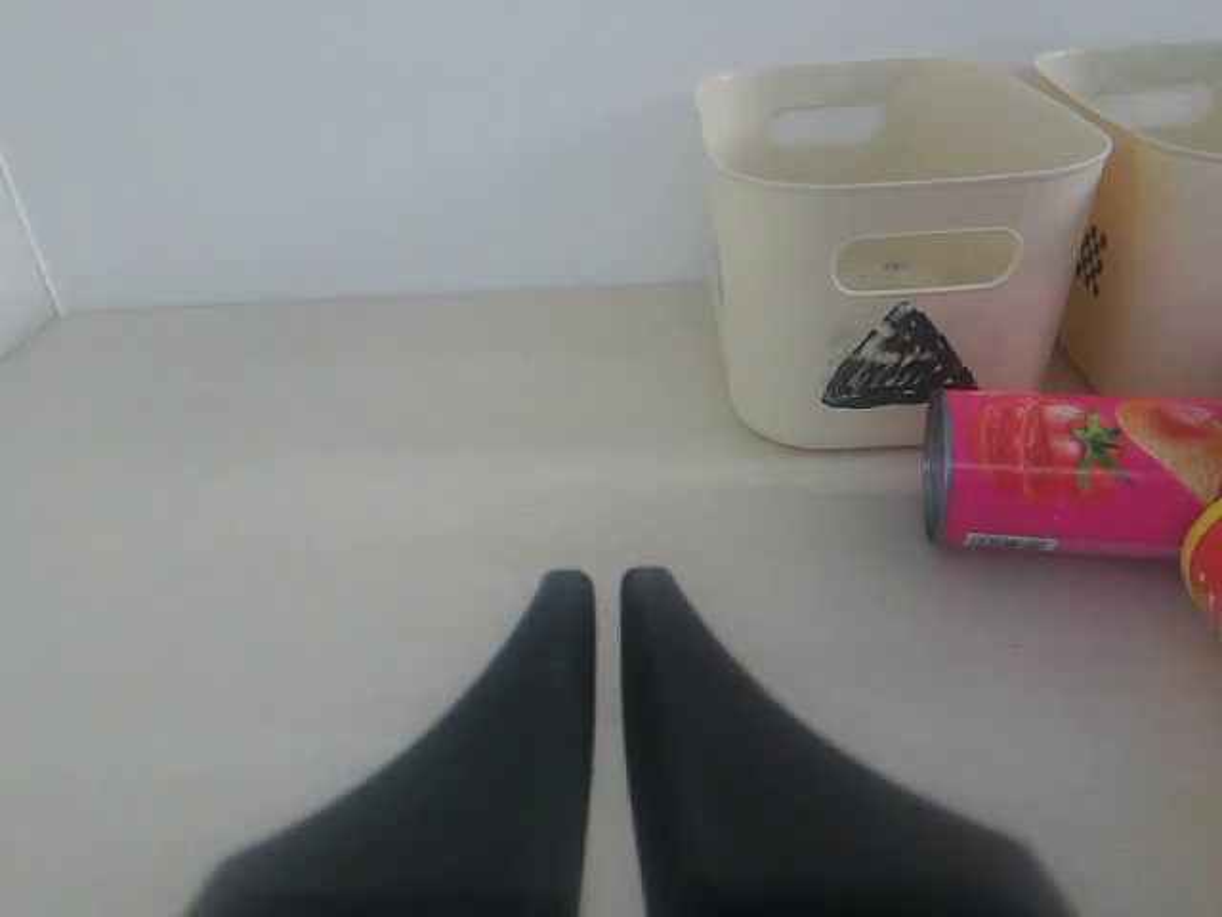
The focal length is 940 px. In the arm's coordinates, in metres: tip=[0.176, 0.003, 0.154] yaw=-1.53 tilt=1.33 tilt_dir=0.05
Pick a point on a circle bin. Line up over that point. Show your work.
Circle bin: at (902, 201)
Spot straight below the gripper: below the image
Error right in the image ≈ 0.120 m
Error up in the image ≈ 0.299 m
Image right, in the arm's axes = (cos(yaw), sin(yaw)) = (cos(-1.53), sin(-1.53)) = (0.041, -0.999)
Image up, in the arm's axes = (-sin(yaw), cos(yaw)) = (0.999, 0.041)
Move = error right × image right + error up × image up = 0.120 × (0.041, -0.999) + 0.299 × (0.999, 0.041) = (0.304, -0.108) m
Goal = tip + move = (0.176, 0.003) + (0.304, -0.108) = (0.480, -0.105) m
Length of the move = √(0.304² + (-0.108)²) = 0.323 m
Lined up before moving (within 0.02 m)? 0.323 ≥ 0.02, so no
